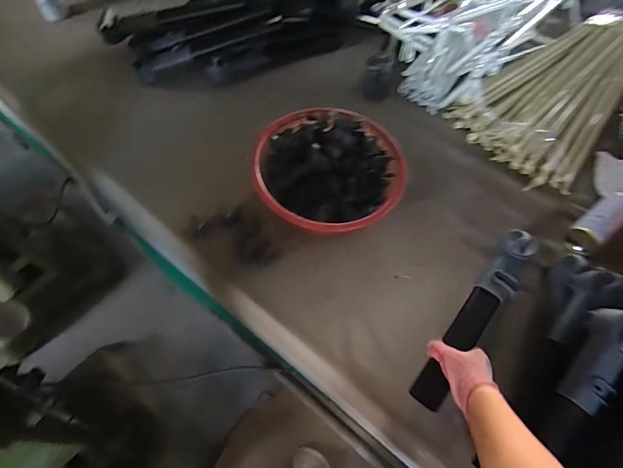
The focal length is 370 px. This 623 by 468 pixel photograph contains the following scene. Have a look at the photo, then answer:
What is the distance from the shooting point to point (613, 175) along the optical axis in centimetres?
88.9

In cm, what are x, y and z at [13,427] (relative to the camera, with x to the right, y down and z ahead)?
(-58.4, 37.9, 73.0)

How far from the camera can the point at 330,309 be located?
2.222 feet

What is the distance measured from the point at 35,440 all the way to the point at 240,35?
40.62 inches

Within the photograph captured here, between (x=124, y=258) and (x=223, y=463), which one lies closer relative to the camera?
(x=223, y=463)

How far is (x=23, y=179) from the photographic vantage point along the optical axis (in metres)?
1.593

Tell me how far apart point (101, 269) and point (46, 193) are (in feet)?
1.837

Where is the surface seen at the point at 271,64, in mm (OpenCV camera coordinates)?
(-103, -441, 974)

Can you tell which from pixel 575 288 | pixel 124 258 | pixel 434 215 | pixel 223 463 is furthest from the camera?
pixel 124 258

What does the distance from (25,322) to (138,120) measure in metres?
0.861

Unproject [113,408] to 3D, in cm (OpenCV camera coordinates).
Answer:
(-54.6, 48.0, 102.8)

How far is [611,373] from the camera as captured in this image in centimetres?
54.2

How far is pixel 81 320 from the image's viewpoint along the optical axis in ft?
4.573

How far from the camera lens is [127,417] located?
1.023 metres

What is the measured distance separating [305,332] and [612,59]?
1106 mm

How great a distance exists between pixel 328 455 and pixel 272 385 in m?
0.285

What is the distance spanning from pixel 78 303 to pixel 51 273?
145mm

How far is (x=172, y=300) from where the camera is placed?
1.550 metres

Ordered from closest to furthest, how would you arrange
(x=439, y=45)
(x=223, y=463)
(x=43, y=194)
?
(x=439, y=45) < (x=223, y=463) < (x=43, y=194)

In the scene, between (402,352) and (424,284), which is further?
(424,284)

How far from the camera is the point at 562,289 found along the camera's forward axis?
0.683m

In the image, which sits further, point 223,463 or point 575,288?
point 223,463

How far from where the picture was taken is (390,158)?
785 mm
